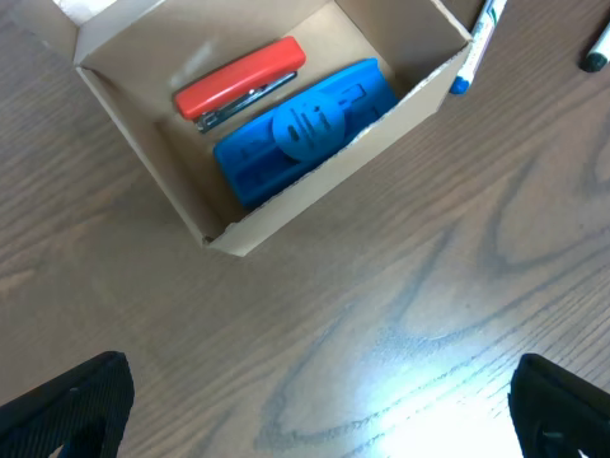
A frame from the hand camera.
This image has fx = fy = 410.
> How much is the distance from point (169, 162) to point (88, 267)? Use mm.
119
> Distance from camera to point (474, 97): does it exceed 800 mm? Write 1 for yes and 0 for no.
0
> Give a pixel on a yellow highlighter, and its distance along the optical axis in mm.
Not in this picture
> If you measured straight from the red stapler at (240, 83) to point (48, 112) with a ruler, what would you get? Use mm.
178
